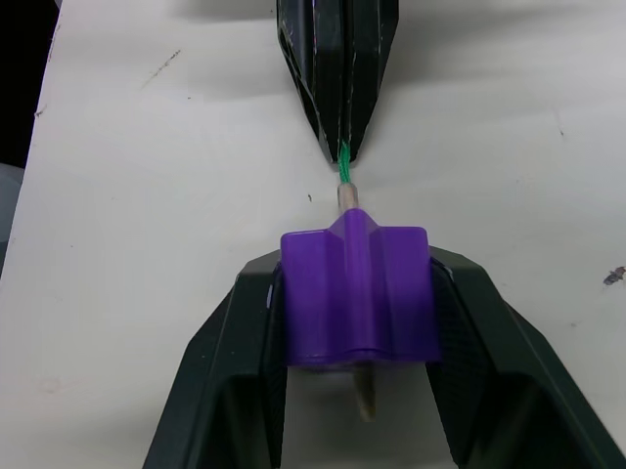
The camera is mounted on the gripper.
The z-distance from the camera to the purple plastic block is 8 cm.
The width of the purple plastic block is 3 cm.
